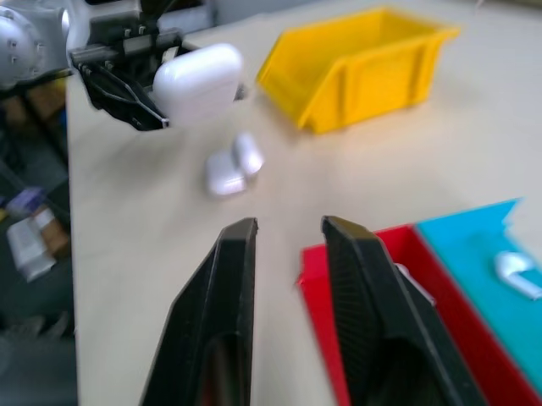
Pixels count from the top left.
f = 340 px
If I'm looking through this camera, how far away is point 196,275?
2.8 in.
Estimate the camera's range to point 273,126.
14.9 in.
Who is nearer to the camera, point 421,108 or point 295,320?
Point 295,320.
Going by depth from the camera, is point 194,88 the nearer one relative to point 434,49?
Yes.
